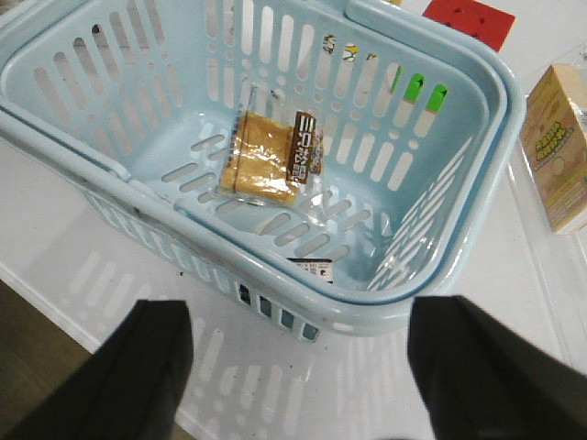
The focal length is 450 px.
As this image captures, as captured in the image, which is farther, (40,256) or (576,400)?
(40,256)

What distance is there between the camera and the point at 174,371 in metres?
0.09

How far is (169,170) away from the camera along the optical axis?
455 millimetres

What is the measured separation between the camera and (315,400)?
0.36m

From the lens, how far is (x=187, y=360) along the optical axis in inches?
4.22

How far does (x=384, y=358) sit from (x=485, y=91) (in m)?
0.23

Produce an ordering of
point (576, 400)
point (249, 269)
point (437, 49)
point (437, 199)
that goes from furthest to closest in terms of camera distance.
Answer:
point (437, 49), point (437, 199), point (249, 269), point (576, 400)

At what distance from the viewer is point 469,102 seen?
1.059 feet

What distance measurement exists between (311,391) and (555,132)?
34.4 centimetres

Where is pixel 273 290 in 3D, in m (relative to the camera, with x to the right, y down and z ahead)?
(-0.008, 0.039, 0.217)

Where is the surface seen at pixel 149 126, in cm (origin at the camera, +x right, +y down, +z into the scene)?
(-13.9, -8.1, 44.7)

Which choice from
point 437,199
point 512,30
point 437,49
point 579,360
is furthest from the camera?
point 512,30

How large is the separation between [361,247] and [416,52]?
0.596 feet

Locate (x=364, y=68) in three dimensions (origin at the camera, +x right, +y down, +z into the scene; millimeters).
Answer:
(59, -112, 360)

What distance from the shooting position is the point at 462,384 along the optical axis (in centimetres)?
8.0

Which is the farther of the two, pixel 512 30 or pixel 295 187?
pixel 512 30

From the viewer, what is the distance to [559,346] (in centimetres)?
40.1

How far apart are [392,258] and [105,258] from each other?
0.25 metres

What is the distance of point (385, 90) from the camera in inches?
14.41

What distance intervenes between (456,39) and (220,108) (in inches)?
9.97

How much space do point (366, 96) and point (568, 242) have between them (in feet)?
0.86

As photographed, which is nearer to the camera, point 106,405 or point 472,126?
point 106,405

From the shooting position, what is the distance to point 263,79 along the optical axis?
0.42 meters
